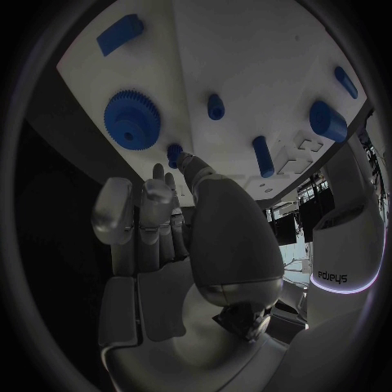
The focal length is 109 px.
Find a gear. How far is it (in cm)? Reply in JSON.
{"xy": [130, 117], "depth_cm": 7.8}
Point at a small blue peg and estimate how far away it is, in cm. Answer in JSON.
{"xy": [173, 151], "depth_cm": 13.2}
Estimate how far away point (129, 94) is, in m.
0.070
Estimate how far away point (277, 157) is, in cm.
15.1
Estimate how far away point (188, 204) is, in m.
0.362
